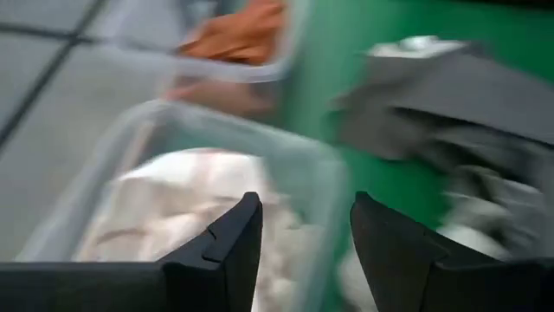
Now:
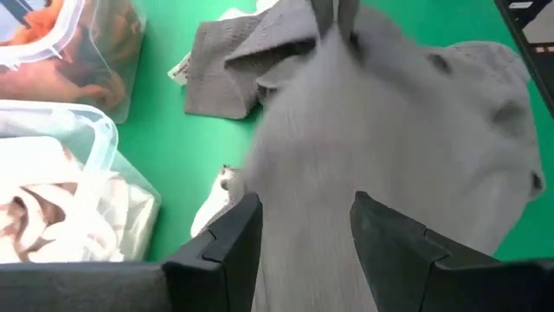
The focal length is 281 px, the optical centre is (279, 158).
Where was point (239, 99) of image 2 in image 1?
[399, 143]
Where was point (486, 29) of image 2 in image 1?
out of view
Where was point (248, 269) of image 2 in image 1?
on the gripper
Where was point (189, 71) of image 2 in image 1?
[352, 104]
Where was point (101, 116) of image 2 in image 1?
[333, 158]
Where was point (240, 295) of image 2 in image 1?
on the gripper
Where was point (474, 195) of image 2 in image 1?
out of view
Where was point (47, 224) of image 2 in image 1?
hidden
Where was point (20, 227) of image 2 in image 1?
hidden
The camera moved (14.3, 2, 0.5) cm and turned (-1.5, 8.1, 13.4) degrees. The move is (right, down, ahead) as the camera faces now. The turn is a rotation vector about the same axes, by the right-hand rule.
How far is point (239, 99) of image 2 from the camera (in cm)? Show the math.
Same point in image 1: (399, 143)
Lens distortion: small
With the camera's turn undone = (399, 143) rotated by (1.5, -8.1, -13.4) degrees = (348, 115)
Shift in x = 348 - 239 = 109 px
Pixels from centre = 348 - 279 = 69 px
Depth = (focal length * move right - pixels from centre * move ahead) / shift = (281 * 14.3 - 69 * 0.5) / 109 = (4018.3 - 34.5) / 109 = 3983.8 / 109 = 36.5 cm
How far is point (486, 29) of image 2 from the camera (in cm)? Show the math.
Same point in image 1: out of view, so can't triangulate
Estimated depth ~ 44.6 cm
